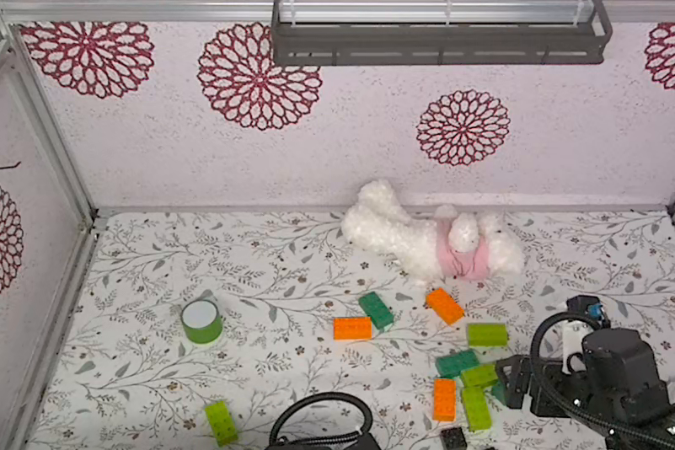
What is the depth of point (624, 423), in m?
0.60
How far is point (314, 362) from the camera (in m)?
1.02
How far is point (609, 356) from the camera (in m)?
0.62
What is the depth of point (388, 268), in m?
1.15
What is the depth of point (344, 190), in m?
1.26
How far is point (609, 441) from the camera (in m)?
0.61
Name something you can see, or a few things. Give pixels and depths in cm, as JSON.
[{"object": "white pink plush toy", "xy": [444, 244], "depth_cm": 104.7}]
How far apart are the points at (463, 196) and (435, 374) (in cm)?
42.4
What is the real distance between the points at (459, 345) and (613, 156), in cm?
49.4
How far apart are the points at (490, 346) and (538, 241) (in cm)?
26.9
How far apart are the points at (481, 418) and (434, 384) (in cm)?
8.9
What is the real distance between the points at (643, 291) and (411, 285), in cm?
41.3
